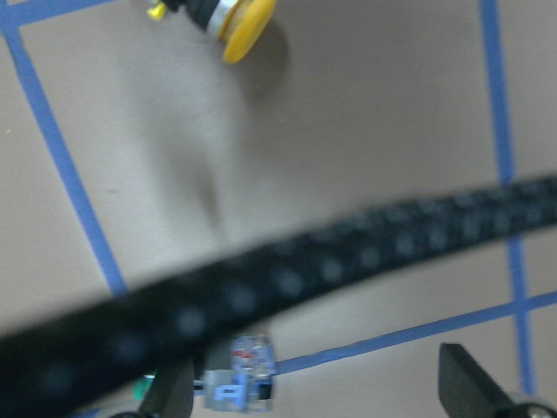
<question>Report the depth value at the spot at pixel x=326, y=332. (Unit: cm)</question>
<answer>Somewhere near 26.4 centimetres.</answer>
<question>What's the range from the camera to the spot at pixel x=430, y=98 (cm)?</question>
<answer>22.4 centimetres from the camera.</answer>
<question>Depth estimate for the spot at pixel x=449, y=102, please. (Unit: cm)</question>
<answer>Estimated at 22.5 centimetres.</answer>
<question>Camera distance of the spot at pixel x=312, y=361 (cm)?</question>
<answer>Approximately 27.0 centimetres.</answer>
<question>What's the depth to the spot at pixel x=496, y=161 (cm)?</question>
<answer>I'd estimate 23.7 centimetres.</answer>
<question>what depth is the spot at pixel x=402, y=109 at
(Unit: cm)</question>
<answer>The spot at pixel x=402, y=109 sits about 22.5 centimetres away.</answer>
